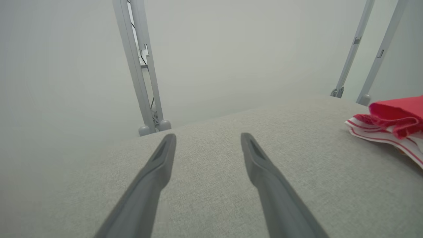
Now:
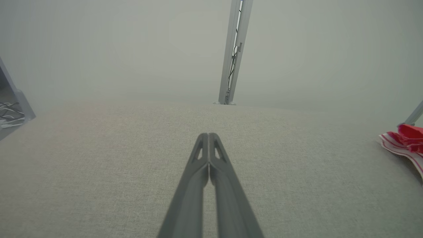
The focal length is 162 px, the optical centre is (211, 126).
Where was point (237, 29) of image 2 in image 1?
[134, 26]
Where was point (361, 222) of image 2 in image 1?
out of view
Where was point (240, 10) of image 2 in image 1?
[128, 1]
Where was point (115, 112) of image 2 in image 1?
out of view
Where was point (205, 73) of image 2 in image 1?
[110, 95]
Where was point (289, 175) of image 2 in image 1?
out of view
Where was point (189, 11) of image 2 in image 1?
[48, 15]
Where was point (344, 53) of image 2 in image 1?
[268, 33]
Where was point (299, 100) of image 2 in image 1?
[238, 96]
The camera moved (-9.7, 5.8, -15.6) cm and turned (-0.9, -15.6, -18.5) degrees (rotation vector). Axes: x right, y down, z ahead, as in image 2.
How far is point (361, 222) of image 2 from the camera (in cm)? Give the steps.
In image 1: out of view, so can't triangulate
Depth by eye ≈ 21.5 cm
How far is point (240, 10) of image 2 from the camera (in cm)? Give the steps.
In image 1: (128, 1)
Lens distortion: too large to triangulate
Depth by eye ≈ 59.3 cm
